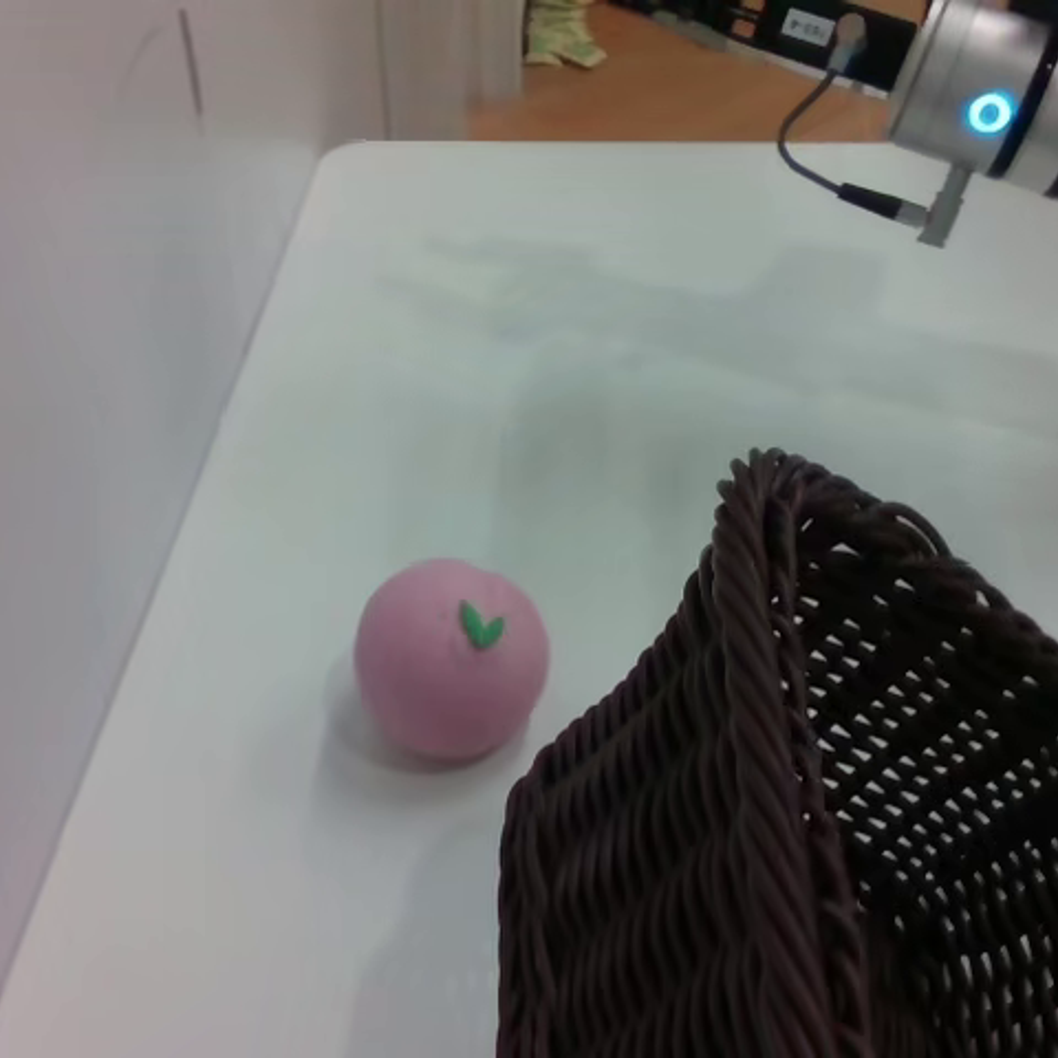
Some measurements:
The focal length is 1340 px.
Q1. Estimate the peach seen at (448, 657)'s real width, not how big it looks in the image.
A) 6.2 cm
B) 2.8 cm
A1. A) 6.2 cm

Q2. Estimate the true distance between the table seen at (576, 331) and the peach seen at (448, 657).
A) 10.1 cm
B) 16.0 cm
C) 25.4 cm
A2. C) 25.4 cm

